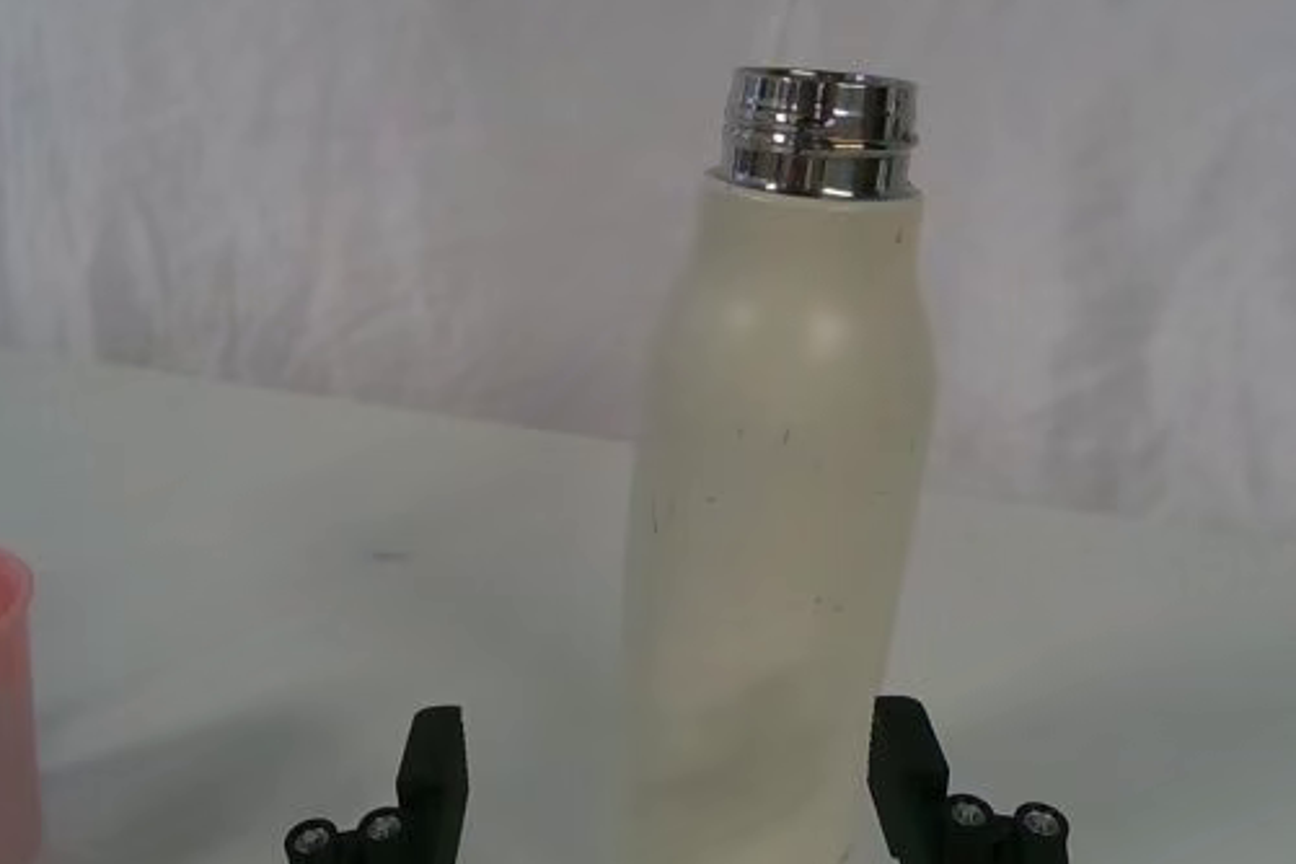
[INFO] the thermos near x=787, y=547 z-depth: 21.8 centimetres
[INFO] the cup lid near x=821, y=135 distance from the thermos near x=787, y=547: 8.6 centimetres
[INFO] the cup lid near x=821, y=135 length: 3.9 centimetres
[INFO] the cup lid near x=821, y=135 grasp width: 2.4 centimetres
